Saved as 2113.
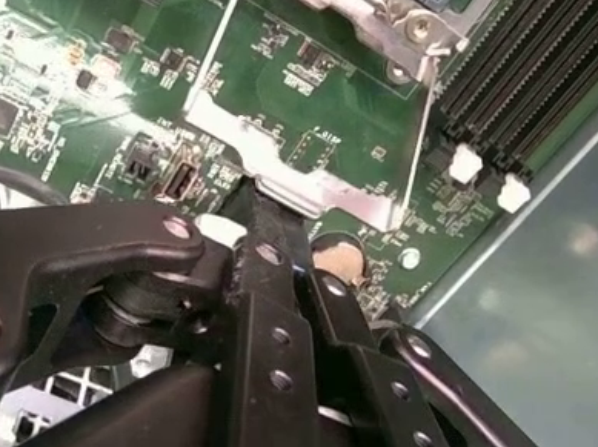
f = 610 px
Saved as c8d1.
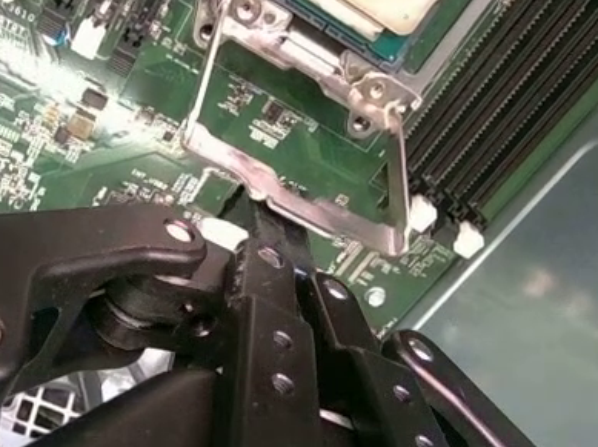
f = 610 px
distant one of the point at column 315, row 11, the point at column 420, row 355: The point at column 315, row 11
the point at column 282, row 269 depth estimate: 126 millimetres
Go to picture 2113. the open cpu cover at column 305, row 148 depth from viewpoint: 199 millimetres
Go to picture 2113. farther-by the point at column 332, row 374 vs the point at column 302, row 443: 32 millimetres
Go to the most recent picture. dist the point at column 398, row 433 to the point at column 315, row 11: 127 millimetres
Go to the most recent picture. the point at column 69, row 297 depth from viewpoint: 91 millimetres
